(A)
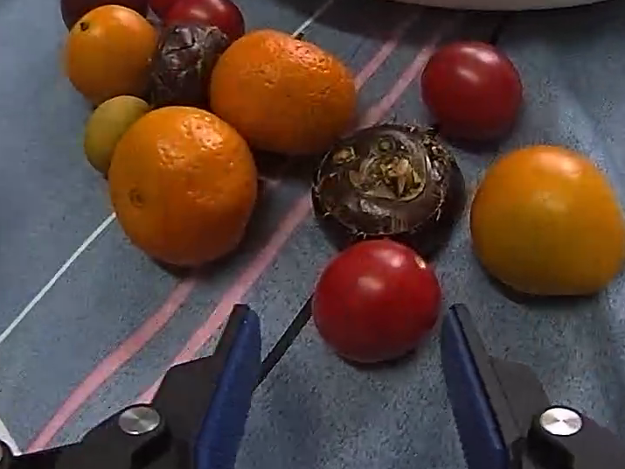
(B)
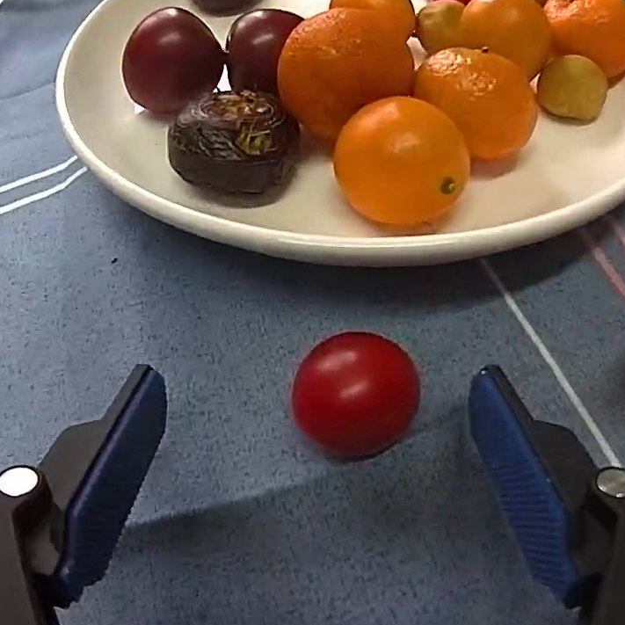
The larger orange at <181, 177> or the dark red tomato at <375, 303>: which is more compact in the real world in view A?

dark red tomato

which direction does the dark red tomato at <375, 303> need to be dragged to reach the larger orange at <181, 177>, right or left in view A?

left

